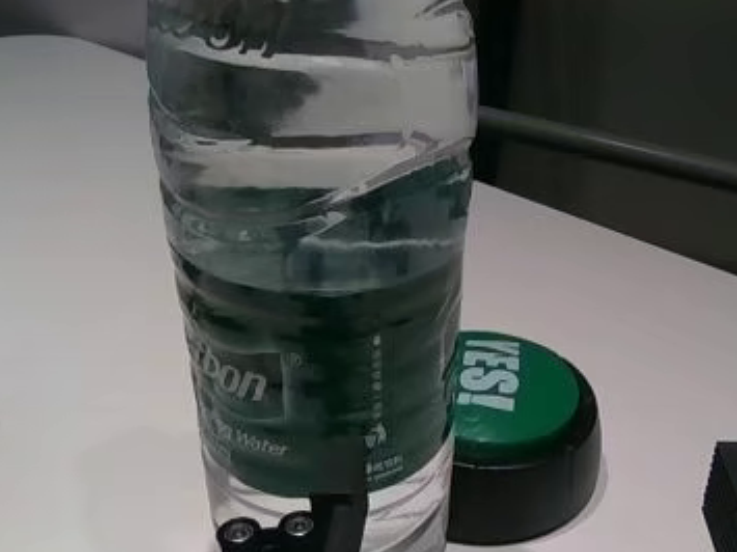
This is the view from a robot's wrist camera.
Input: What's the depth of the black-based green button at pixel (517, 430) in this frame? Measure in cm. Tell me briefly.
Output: It's roughly 26.3 cm from the lens.
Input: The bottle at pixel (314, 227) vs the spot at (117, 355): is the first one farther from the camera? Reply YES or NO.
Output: NO
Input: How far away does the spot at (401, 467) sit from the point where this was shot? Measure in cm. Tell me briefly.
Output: Depth: 19.0 cm.
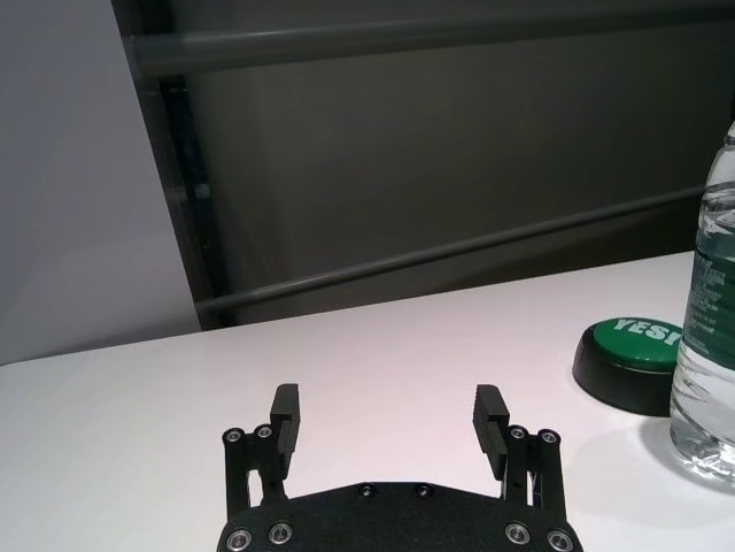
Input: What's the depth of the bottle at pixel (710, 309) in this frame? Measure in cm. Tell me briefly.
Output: It's roughly 20.8 cm from the lens.
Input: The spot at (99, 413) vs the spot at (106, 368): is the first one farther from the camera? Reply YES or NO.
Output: NO
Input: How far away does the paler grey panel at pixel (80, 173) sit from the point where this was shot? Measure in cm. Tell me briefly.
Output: Depth: 44.5 cm.
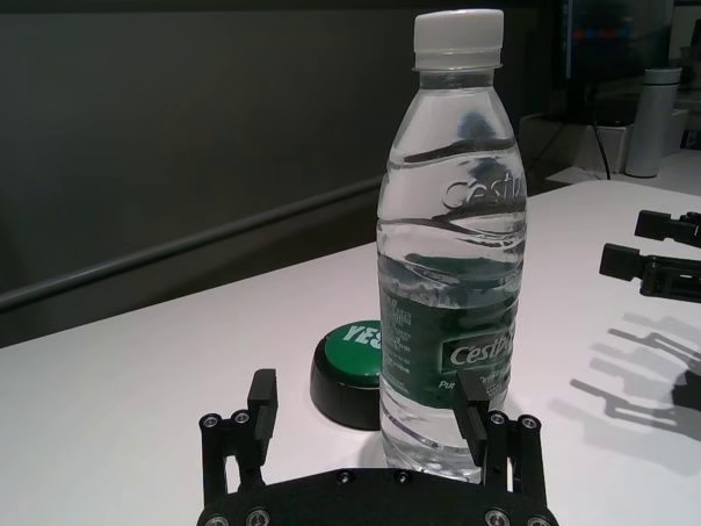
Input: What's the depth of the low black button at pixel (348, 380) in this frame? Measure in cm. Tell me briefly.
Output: It's roughly 28.6 cm from the lens.
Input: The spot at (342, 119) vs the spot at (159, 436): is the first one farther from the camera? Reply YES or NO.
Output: YES
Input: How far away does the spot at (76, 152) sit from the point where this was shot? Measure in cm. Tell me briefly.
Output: Depth: 68.8 cm.
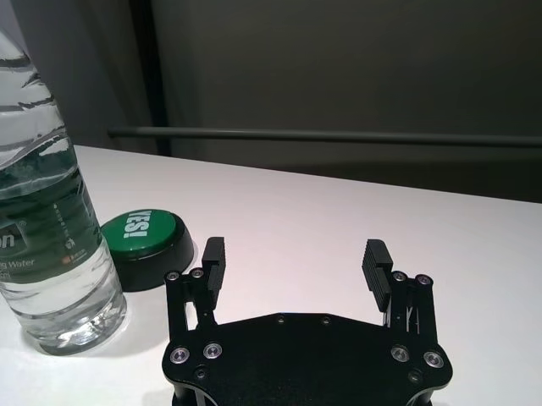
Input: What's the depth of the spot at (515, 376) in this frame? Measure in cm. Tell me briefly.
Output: It's roughly 21.4 cm from the lens.
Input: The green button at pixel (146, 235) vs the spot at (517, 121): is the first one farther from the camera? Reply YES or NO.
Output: NO
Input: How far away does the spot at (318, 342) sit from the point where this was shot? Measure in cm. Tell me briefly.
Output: Depth: 10.5 cm.
